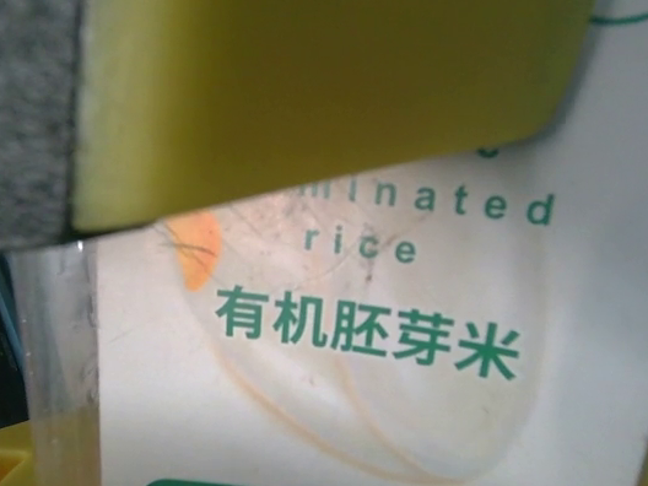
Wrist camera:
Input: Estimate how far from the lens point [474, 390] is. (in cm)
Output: Its depth is about 6.3 cm.
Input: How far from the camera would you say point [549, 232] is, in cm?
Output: Estimated at 5.9 cm.
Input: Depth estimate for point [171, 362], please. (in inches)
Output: 2.6 in from the camera.
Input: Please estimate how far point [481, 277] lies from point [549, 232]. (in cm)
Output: Best guess: 1.0 cm.
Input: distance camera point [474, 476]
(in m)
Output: I'd say 0.063 m.
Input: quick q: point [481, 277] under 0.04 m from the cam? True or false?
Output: False
